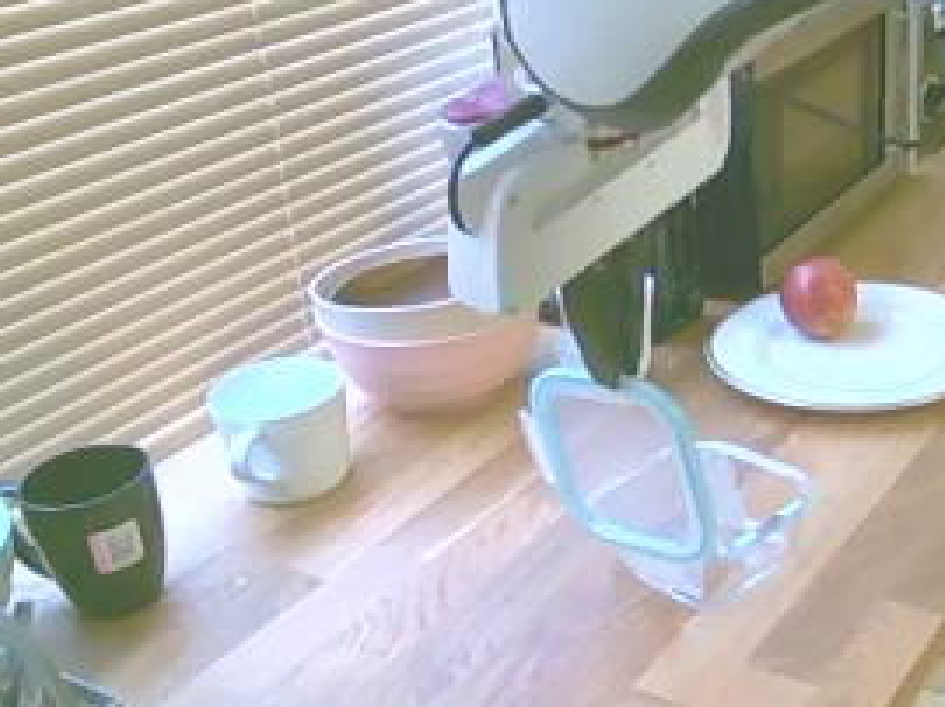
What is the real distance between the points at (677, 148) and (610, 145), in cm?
7.2
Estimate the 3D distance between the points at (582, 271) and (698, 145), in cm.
9.8
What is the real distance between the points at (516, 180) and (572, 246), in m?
0.062
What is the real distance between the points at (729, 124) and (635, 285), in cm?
10.5
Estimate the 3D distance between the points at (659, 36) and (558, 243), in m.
0.199
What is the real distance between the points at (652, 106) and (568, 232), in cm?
17.3
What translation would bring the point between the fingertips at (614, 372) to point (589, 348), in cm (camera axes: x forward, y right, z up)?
-1.7, -1.3, 1.4
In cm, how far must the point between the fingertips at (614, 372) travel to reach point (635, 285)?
6.0
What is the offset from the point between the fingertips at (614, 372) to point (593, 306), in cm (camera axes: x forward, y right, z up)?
-4.8, -0.9, 3.6
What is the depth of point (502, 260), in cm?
65.1
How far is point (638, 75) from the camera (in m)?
0.510
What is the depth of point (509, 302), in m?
0.666
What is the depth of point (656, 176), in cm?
73.4
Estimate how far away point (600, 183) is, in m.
0.696
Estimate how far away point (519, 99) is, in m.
0.665
